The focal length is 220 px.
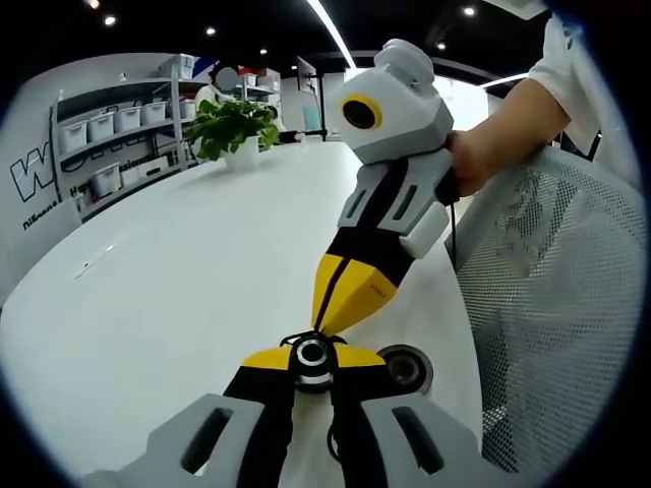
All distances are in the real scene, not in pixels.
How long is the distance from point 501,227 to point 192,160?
2923 mm

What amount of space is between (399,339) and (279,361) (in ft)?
0.328

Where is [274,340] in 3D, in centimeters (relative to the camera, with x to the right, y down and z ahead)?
(-3.6, 7.0, 15.1)

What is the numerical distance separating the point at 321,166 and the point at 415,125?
0.645 meters

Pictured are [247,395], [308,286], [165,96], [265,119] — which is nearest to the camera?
[247,395]

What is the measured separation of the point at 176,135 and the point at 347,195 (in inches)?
96.90

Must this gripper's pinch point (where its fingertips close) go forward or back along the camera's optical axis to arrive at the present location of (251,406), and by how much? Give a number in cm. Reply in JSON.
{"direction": "back", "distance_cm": 6.3}

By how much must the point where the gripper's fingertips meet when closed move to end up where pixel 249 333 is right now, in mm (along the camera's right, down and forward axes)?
(-60, 10, 40)

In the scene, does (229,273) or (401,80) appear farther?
(229,273)

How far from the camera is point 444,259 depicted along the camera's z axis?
0.231 metres

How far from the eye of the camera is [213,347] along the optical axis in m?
0.141

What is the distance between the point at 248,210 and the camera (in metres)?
0.377

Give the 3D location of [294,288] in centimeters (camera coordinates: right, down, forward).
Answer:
(-2.5, 3.8, 20.2)

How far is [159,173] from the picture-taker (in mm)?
1729

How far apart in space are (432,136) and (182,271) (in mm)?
282

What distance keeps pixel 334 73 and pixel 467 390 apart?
21.202 ft

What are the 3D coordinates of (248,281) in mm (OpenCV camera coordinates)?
(-74, 34, 211)

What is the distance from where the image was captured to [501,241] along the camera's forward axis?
18.2 centimetres

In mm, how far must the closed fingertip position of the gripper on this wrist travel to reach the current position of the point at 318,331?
17

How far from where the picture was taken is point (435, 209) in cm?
10.5

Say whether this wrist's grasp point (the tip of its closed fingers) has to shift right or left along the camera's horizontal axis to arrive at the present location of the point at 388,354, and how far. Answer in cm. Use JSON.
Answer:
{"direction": "right", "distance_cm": 3.8}

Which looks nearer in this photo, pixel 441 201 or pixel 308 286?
pixel 441 201

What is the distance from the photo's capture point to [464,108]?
385.6 centimetres

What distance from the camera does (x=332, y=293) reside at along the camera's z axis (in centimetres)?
13.1

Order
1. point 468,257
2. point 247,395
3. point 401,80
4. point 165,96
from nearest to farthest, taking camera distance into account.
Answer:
point 247,395, point 401,80, point 468,257, point 165,96

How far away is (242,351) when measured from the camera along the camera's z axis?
14.1 cm

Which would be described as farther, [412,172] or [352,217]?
[352,217]
